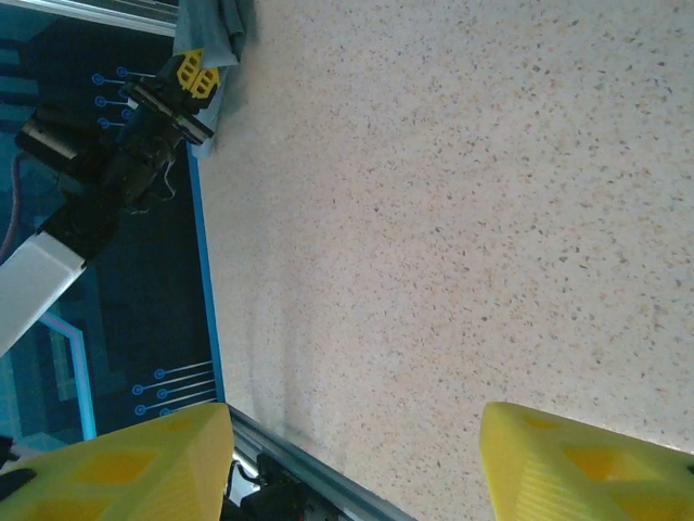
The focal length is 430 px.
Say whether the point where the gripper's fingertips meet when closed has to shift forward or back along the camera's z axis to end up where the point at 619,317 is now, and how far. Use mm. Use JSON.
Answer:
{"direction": "forward", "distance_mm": 133}

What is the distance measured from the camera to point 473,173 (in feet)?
0.952

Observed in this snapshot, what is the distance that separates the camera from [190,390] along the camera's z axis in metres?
0.795

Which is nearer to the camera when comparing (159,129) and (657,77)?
(657,77)

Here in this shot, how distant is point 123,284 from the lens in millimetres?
733

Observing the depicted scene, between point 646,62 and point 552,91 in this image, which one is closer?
point 646,62

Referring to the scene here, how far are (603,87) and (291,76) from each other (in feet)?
1.086

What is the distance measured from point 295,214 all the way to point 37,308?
0.273 m

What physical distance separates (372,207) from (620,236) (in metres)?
0.202

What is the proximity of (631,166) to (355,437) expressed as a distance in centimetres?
34.8

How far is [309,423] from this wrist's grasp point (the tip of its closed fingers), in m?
0.452

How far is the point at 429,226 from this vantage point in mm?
327

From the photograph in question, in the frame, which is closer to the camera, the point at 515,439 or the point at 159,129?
the point at 515,439

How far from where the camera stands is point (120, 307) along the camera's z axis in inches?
28.76

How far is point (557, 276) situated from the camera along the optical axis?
251 millimetres

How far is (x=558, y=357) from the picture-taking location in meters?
0.256

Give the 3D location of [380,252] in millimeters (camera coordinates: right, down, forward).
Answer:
(28, -11, 377)

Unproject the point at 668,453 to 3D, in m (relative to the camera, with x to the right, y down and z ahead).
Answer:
(0.050, 0.030, 0.066)

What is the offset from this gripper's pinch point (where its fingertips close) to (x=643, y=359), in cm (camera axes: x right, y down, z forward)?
(15.2, 1.5, 12.6)

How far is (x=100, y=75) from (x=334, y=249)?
0.587 meters

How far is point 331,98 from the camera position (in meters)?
0.409

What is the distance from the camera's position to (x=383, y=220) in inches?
14.50

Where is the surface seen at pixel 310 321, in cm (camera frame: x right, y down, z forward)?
(-4.3, 6.5, 48.5)

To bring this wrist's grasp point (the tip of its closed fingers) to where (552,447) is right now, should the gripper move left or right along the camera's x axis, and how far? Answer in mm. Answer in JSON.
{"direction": "right", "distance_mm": 32}

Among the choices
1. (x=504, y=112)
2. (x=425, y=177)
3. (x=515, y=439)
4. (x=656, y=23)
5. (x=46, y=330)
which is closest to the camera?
(x=515, y=439)

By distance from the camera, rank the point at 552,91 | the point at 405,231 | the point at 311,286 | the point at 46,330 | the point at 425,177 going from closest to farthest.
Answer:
the point at 552,91 < the point at 425,177 < the point at 405,231 < the point at 311,286 < the point at 46,330

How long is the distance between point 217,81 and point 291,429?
1.459ft
